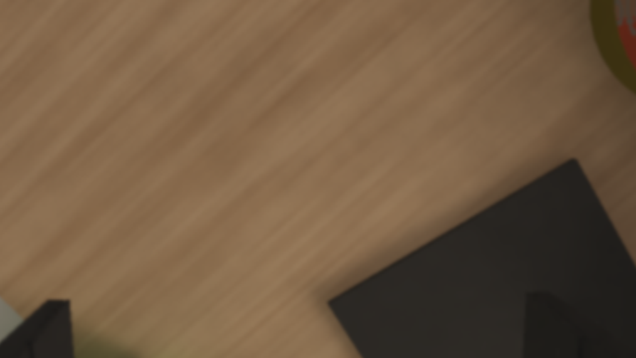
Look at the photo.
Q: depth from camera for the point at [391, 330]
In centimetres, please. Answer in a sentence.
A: In camera coordinates, the point at [391, 330] has a depth of 21.8 cm.
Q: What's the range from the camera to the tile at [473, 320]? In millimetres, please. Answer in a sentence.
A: The distance from the camera to the tile at [473, 320] is 219 mm.
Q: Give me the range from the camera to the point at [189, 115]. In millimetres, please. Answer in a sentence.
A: Measured from the camera, the point at [189, 115] is 205 mm away.
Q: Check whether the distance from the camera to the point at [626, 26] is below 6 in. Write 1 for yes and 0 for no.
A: 0
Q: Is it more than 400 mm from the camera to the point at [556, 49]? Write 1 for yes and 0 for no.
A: 0
